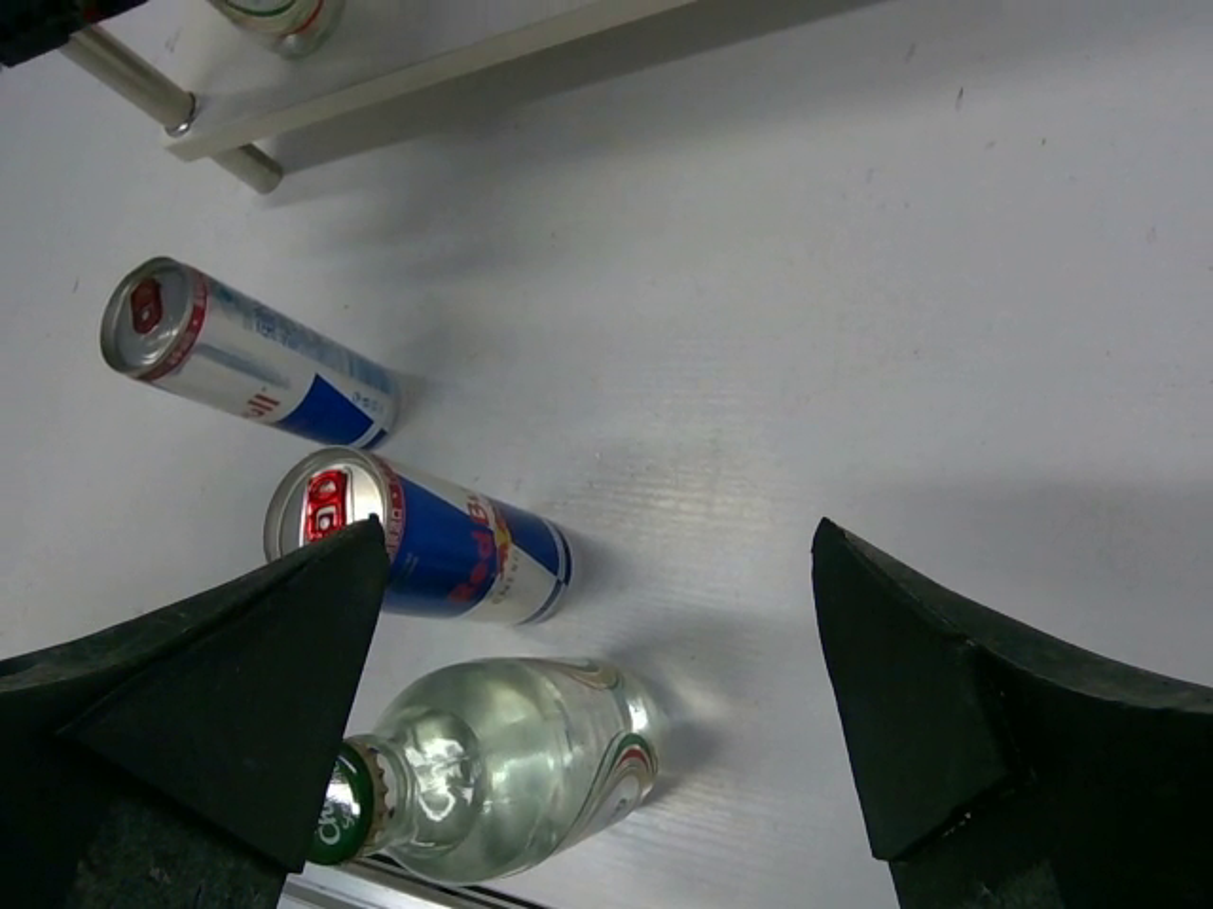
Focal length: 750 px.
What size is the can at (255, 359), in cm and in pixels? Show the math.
Physical span ~ 13.8 cm
Endpoints: (111, 301), (397, 416)
Span in pixels = sqrt((397 - 111)**2 + (416 - 301)**2) = 308 px
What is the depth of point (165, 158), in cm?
55.6
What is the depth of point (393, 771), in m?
0.177
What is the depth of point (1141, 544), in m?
0.265
